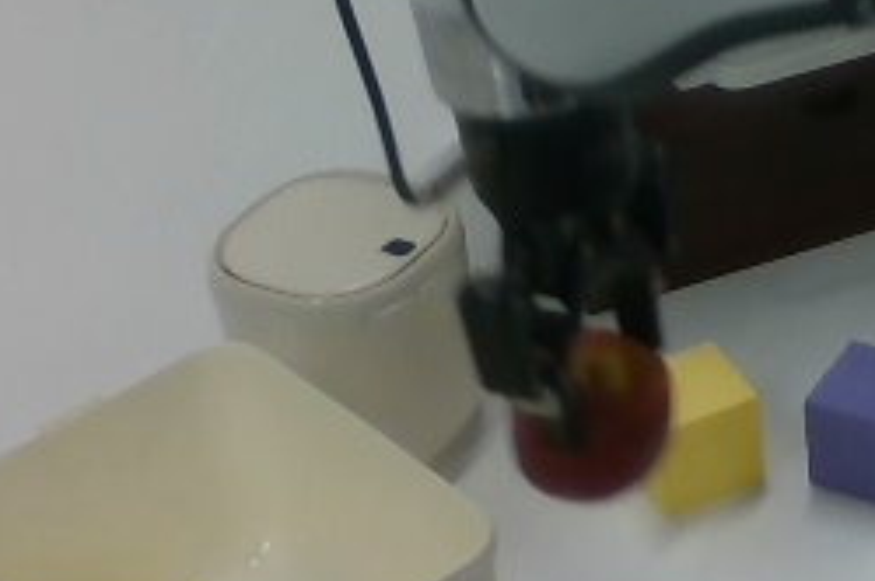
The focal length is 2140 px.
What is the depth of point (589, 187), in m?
0.882
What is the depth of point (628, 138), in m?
0.894
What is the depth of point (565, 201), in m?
0.882
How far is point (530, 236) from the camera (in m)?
0.892
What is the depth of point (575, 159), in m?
0.874
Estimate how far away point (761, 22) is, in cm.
69.7
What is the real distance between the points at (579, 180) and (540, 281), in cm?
5.1
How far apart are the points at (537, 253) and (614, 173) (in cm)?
4.7
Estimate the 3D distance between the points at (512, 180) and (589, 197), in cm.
3.3
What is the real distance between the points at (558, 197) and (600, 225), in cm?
5.6
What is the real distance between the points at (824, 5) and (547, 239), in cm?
24.7
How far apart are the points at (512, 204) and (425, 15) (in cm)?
9.1
